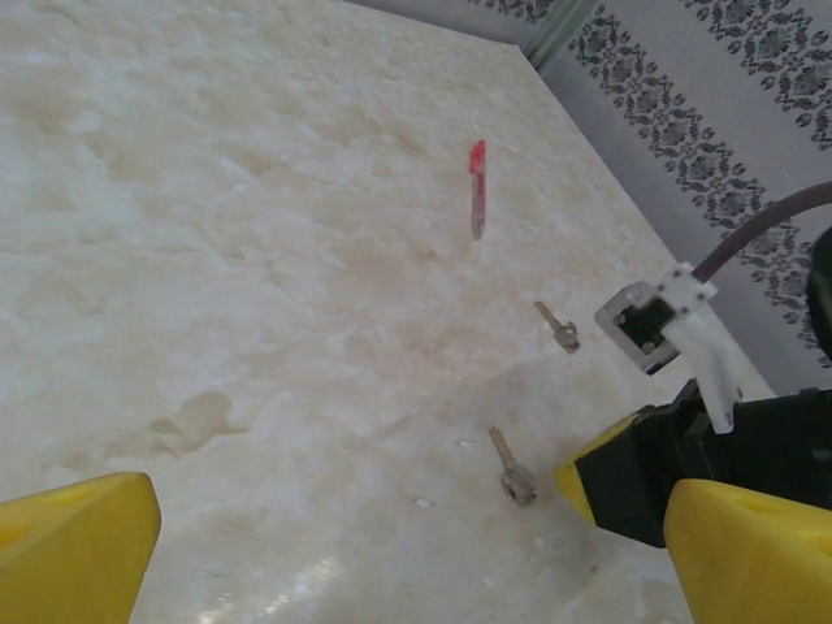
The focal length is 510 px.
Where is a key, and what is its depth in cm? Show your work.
Pixel: (518, 481)
Edge pixels: (491, 428), (528, 503)
Size in the image = sqrt((528 - 491)**2 + (503 - 428)**2) = 84 px
True size ~ 5.1 cm
Distance = focal length * true size / size in the image = 510 * 5.1 / 84 = 31.0 cm
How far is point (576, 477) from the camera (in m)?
0.272
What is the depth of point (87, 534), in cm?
7.6
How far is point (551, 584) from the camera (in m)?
0.299
